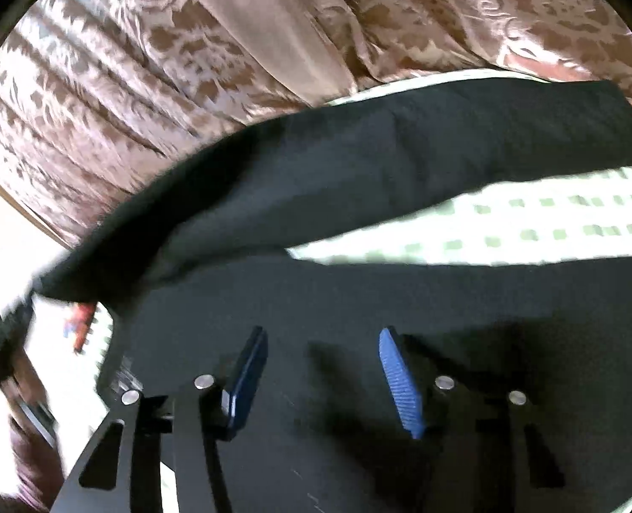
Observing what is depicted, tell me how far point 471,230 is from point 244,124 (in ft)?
1.28

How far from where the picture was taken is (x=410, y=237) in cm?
17.4

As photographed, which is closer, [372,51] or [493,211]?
[493,211]

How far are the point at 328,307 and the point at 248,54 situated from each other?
0.34 meters

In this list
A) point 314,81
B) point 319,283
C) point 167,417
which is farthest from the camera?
point 314,81

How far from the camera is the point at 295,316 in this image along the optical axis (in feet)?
0.57

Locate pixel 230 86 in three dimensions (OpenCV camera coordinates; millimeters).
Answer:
(-131, -262, 322)

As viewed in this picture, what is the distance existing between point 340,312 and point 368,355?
34 millimetres

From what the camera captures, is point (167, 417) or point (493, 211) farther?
point (493, 211)

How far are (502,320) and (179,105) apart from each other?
0.47 m

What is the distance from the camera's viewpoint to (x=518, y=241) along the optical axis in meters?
0.13

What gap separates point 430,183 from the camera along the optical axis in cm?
17.7

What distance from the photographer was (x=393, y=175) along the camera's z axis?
183 mm

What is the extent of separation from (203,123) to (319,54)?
8.89 inches

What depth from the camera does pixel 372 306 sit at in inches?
6.05

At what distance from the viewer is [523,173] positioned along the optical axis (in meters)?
0.15

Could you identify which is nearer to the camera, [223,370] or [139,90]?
[223,370]

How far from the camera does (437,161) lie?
0.18 metres

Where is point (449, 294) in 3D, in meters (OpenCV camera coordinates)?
(0.077, 0.021, 0.135)

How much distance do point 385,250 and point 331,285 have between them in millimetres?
45

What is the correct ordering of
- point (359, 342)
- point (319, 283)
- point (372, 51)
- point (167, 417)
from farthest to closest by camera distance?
point (372, 51)
point (319, 283)
point (359, 342)
point (167, 417)

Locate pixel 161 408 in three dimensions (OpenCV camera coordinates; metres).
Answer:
(-0.051, 0.049, 0.063)

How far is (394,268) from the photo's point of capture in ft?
0.53
